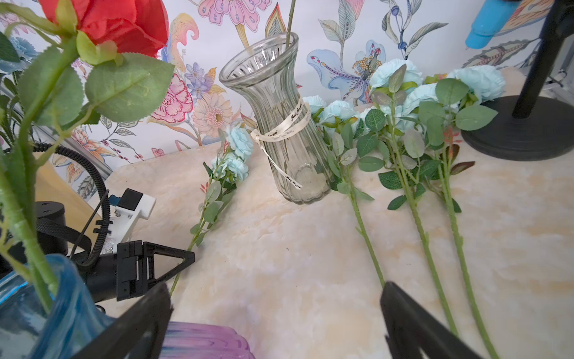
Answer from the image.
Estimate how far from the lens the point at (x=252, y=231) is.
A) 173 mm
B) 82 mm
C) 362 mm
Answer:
C
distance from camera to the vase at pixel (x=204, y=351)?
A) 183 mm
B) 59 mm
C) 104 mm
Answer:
A
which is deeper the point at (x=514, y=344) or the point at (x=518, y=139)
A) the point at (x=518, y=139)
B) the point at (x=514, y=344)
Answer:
A
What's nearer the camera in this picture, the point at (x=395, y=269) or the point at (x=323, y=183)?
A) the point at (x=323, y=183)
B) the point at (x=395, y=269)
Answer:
B
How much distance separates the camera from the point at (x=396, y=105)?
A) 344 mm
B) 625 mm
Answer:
A
